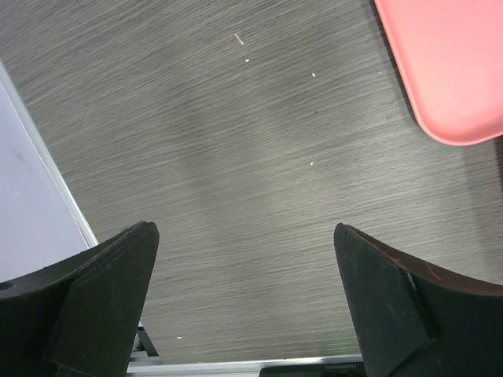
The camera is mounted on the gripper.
**Question:** Compared with the jaws, is the pink tray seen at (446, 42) on the left or the right?
**Answer:** For the pink tray, it's right.

**Question:** How much farther forward along the approach axis is the pink tray than the fingertips? Give it in m.
**Answer:** I'd say 0.132 m.

